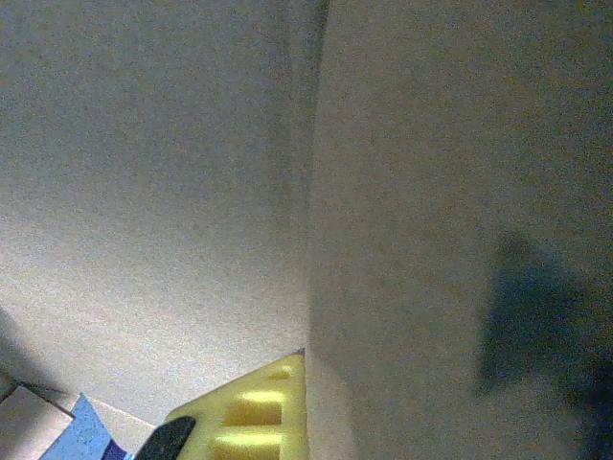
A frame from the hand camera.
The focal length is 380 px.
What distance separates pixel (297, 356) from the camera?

87 millimetres

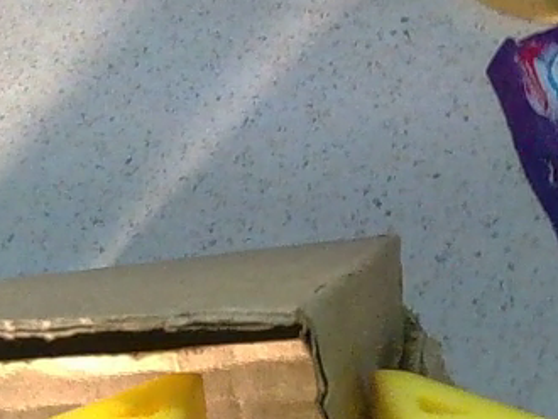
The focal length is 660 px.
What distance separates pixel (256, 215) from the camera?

322 millimetres

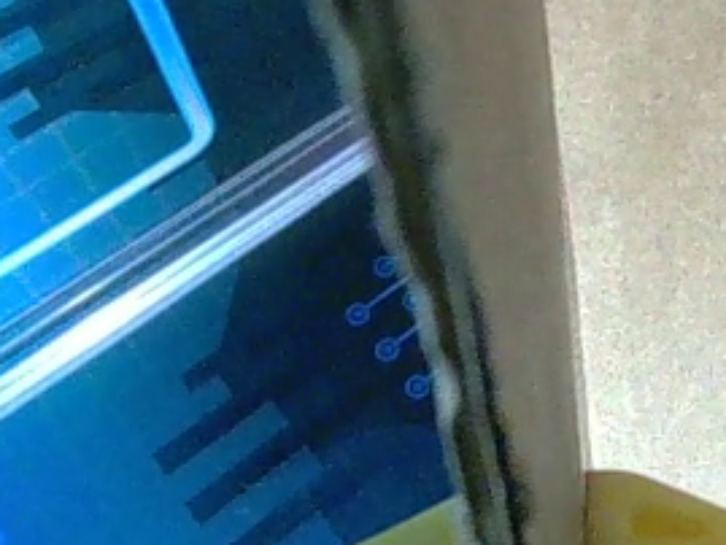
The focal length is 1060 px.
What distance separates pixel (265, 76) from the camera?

762 millimetres

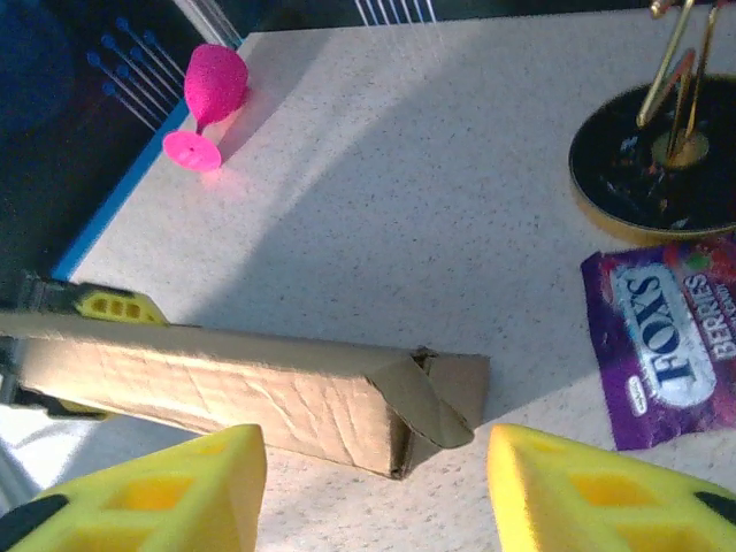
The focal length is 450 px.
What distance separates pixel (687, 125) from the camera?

335 millimetres

